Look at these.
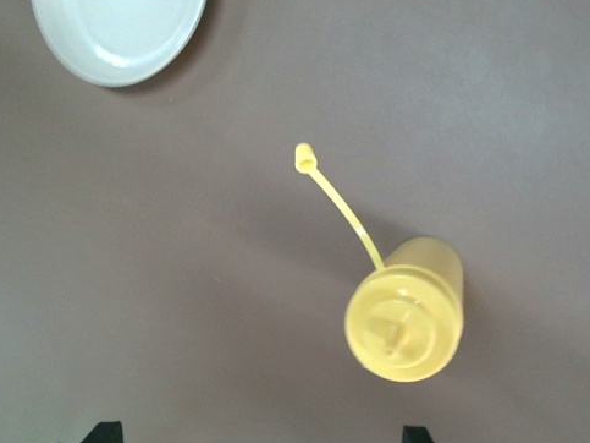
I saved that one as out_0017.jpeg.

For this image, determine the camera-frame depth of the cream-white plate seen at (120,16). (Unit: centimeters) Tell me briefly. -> 45.7 centimeters, roughly.
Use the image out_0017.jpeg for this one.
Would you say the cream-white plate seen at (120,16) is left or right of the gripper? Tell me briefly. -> Left, no doubt.
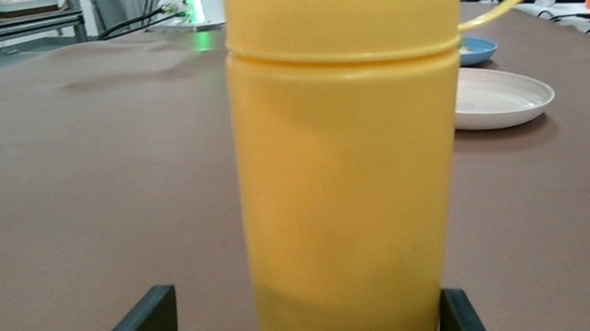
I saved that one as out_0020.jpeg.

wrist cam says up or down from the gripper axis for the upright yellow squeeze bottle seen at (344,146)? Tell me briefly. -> Needs to go up.
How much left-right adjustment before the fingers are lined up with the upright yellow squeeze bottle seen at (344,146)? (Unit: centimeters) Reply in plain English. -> 1.1 centimeters to the right to line up with the upright yellow squeeze bottle seen at (344,146).
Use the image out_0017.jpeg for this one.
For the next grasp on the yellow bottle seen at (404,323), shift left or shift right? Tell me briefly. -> Right!
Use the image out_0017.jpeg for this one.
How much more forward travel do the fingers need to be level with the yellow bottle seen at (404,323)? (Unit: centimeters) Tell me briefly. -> 8.6 centimeters ahead.
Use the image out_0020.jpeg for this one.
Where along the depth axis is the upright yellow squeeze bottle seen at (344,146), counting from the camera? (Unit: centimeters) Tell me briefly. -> About 10.2 centimeters from the camera.
